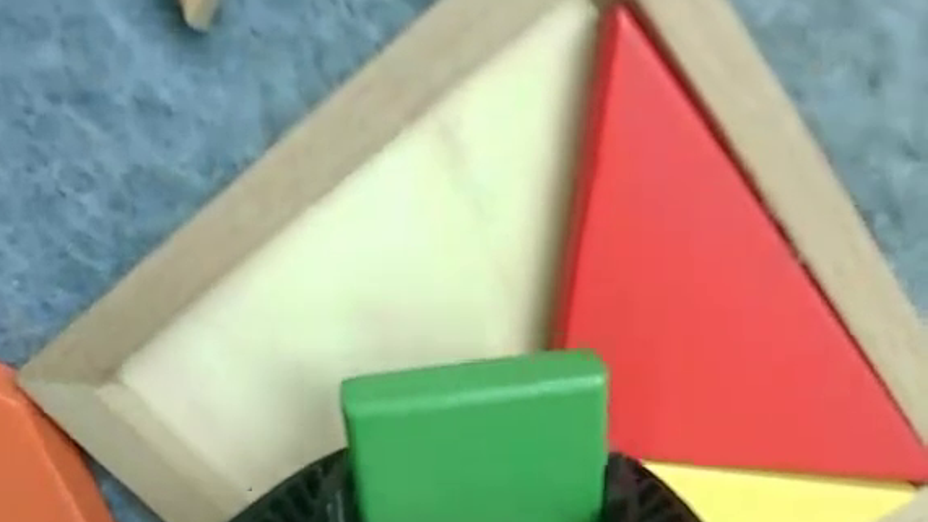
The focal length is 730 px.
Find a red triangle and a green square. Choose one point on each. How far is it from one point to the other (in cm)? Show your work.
Red triangle: pixel (701, 337), depth ≈ 11.3 cm
Green square: pixel (473, 457), depth ≈ 10.0 cm
Difference in the image plane ≈ 4.0 cm
Depth difference = 11.3 - 10.0 = 1.3 cm
Total distance = √(difference in the image plane² + depth difference²) = √(4.0² + 1.3²) = 4.2 cm
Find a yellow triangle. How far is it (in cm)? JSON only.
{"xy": [733, 521], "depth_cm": 12.5}
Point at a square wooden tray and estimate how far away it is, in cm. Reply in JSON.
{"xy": [296, 158], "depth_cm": 10.6}
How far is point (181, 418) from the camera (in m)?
0.128
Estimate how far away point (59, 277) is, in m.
0.121
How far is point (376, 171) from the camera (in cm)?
11.2
